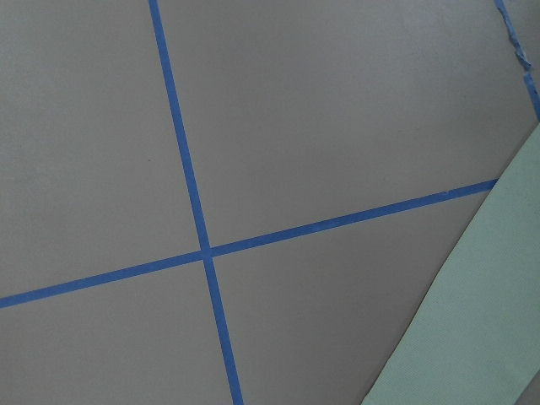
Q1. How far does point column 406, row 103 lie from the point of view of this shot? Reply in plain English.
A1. Along the camera's viewing axis, point column 406, row 103 is 0.443 m out.

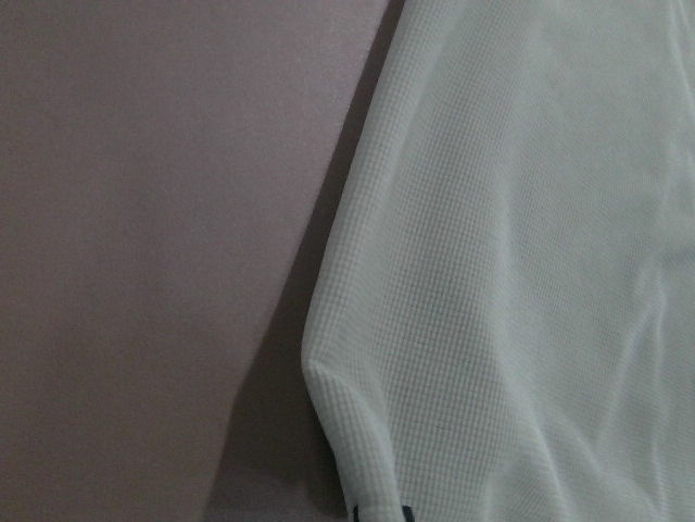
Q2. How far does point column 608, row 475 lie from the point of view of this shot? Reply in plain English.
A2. Along the camera's viewing axis, point column 608, row 475 is 0.254 m out.

